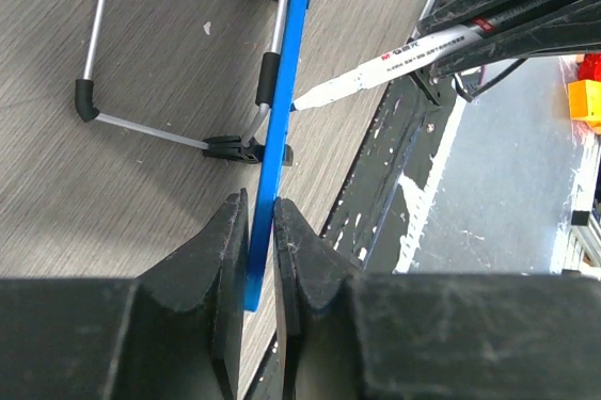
forward TCP travel left to the white marker (centimeters):
5.8
the white marker lateral offset from jaws (centimeters; use signs: + is right):
+5.9
